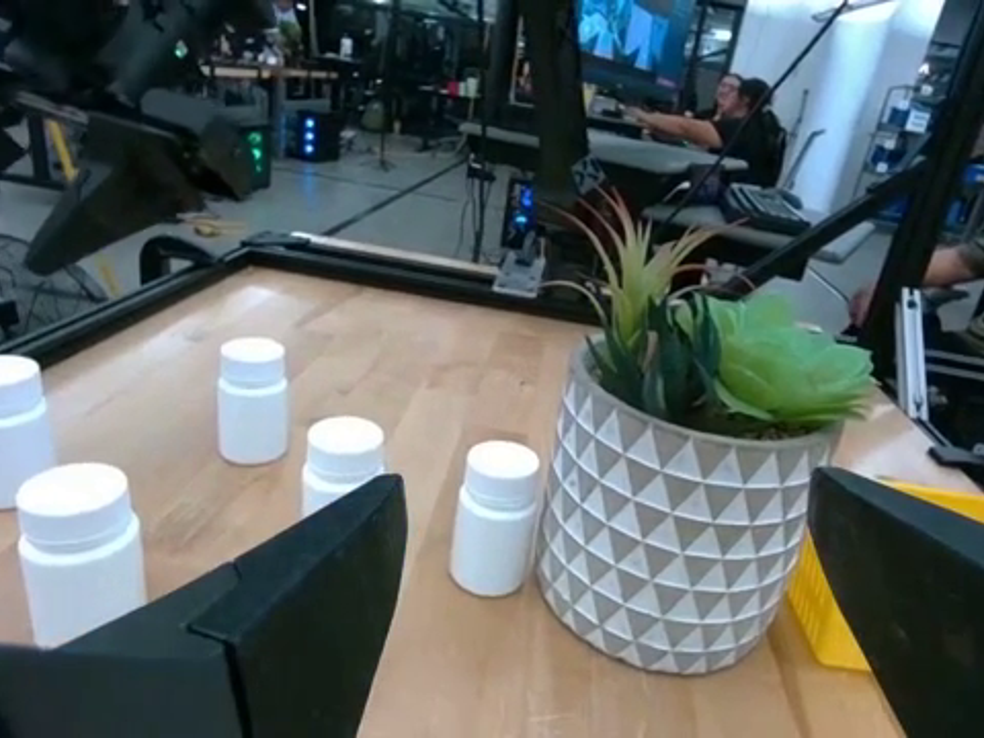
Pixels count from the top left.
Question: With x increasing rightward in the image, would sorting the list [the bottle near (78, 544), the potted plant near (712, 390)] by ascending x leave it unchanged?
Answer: yes

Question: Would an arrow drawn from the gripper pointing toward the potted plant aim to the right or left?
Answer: right

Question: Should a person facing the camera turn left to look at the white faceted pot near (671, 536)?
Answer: yes

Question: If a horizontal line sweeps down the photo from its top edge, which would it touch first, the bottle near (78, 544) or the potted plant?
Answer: the potted plant

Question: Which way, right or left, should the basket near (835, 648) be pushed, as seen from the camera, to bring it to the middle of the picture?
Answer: left

